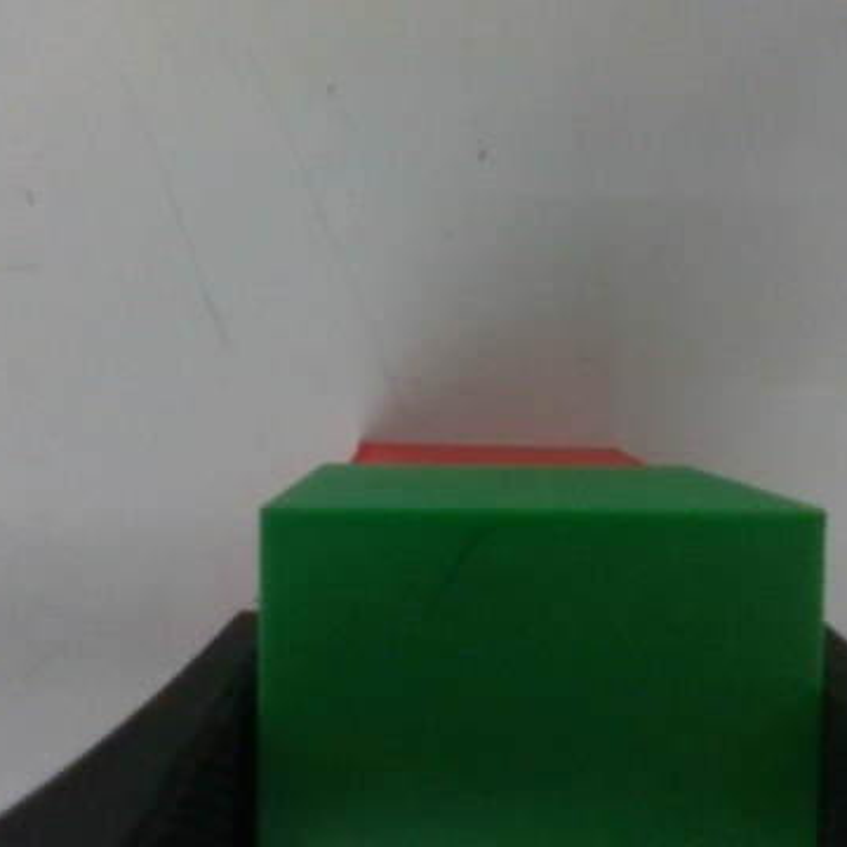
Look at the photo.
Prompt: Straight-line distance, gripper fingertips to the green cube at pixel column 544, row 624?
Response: 19 millimeters away.

